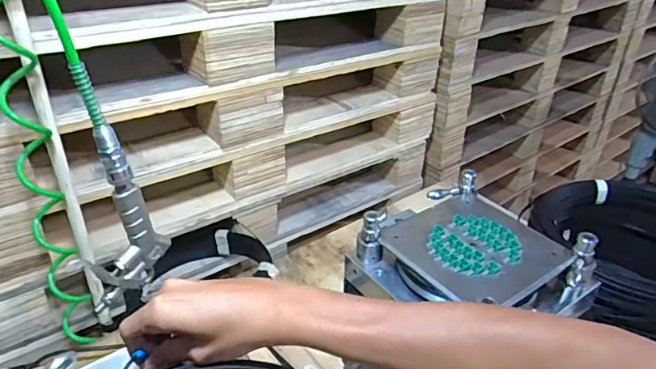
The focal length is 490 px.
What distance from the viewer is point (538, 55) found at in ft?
4.715

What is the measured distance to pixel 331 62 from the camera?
1.004 meters

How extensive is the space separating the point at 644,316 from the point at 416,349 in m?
0.510

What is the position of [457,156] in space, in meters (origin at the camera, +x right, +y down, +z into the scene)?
(0.360, -0.078, 1.362)

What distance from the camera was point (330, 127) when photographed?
40.90 inches

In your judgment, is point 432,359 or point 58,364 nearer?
point 432,359

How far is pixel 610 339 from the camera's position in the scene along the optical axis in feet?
1.066

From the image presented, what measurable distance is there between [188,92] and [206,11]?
0.136 metres

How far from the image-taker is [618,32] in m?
1.639

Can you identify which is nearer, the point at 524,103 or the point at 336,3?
the point at 336,3

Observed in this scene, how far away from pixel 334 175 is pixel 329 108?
0.150 m

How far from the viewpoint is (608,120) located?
6.215 feet

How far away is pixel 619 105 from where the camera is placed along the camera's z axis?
6.044 feet

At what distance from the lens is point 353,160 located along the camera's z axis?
1160 millimetres

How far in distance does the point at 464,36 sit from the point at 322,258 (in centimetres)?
63.7

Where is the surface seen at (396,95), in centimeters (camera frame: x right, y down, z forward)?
(16.1, -21.1, 115.2)

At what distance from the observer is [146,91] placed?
0.808m

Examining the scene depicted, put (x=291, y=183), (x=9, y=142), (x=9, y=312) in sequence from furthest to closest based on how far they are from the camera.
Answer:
(x=291, y=183) → (x=9, y=312) → (x=9, y=142)

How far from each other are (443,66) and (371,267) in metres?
0.754

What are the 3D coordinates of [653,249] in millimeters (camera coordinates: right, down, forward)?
(603, 121, 905)

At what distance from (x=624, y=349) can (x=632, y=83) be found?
1.866m

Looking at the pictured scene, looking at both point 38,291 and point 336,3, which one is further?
point 336,3

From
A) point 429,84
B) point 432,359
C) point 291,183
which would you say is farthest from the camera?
point 429,84
